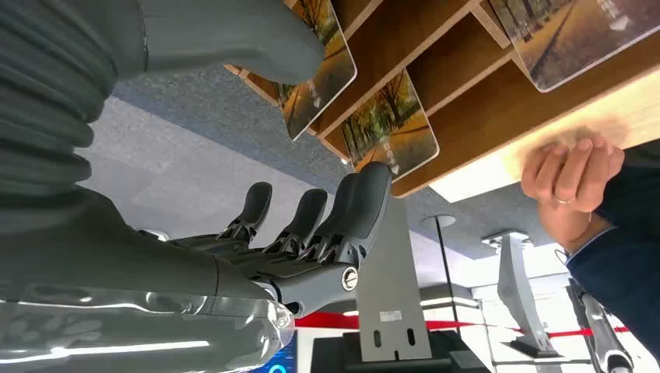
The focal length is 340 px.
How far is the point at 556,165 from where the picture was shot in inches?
14.39

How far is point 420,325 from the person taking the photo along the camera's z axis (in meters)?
0.92
